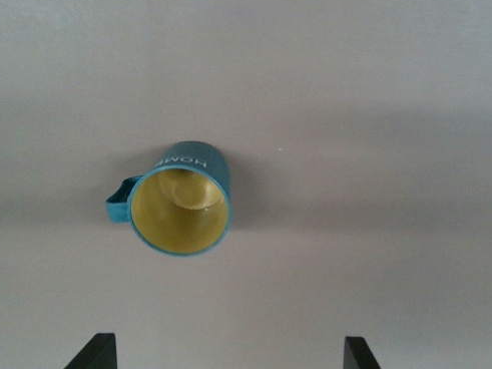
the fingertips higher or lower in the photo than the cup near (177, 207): Lower
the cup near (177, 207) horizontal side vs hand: Left
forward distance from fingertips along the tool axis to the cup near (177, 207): 253 mm
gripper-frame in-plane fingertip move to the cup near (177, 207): Left 73 mm / up 27 mm
